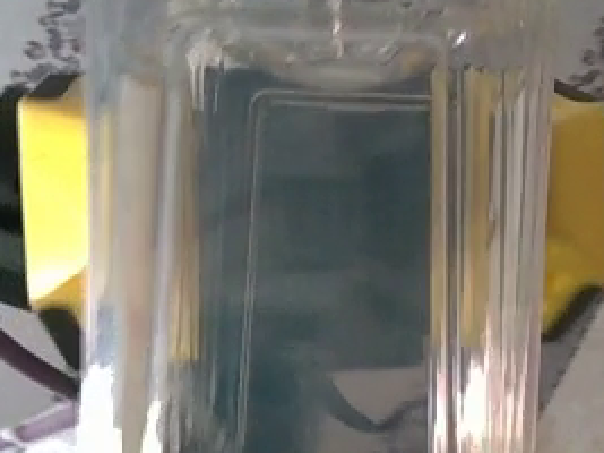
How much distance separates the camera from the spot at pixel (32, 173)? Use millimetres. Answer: 154 millimetres or so.
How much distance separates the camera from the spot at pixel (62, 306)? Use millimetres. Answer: About 158 millimetres.
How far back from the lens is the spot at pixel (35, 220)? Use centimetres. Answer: 15.4 centimetres from the camera.
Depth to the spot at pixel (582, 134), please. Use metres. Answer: About 0.149 metres from the camera.
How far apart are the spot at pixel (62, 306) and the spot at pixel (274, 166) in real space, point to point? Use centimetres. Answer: It's about 6.8 centimetres.
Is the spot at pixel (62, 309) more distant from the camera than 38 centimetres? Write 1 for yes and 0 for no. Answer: 0
